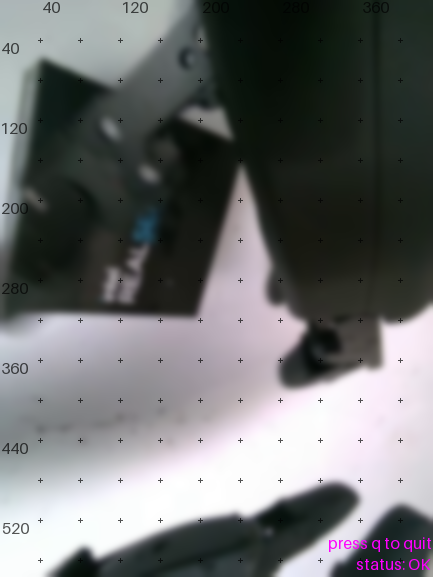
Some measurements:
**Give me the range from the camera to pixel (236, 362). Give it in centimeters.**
24.2cm

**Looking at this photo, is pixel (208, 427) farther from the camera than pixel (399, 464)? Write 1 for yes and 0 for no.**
0

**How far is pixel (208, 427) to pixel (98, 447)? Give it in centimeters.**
7.3cm

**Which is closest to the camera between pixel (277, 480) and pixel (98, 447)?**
Pixel (98, 447)

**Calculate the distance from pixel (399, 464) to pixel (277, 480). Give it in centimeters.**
13.1cm

